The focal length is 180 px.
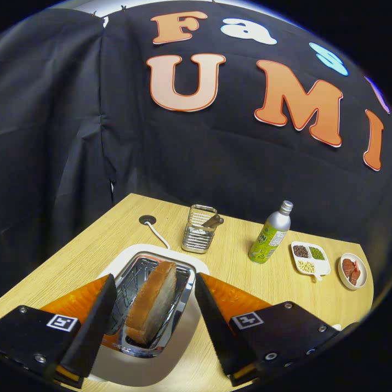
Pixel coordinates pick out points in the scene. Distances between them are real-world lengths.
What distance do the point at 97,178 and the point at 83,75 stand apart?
588mm

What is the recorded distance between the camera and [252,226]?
0.61m

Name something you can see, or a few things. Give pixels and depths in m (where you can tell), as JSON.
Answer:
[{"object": "white toaster", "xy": [157, 361]}, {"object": "wooden table", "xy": [107, 234], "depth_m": 0.436}, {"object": "green-labelled metal bottle", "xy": [270, 239], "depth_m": 0.404}, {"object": "wire-mesh holder", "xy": [198, 236]}, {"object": "white cable", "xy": [157, 234]}]

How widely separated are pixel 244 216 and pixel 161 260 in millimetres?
609

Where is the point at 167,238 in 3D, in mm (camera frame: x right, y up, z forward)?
(-75, -132, 474)

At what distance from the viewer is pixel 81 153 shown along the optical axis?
2.104 ft

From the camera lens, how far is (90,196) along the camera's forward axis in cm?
76.8

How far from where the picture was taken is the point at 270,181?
2.161ft

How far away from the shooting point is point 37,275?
0.804ft

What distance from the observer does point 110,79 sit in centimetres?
59.6

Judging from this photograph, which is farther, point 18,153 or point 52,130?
point 52,130

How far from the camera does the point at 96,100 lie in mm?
612

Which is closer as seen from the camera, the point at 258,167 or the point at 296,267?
the point at 296,267

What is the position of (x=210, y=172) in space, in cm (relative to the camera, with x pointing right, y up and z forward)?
(6.1, 11.2, 73.0)

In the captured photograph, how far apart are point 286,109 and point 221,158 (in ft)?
1.15

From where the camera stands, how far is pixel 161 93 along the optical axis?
625 millimetres

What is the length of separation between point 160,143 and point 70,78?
1.768ft
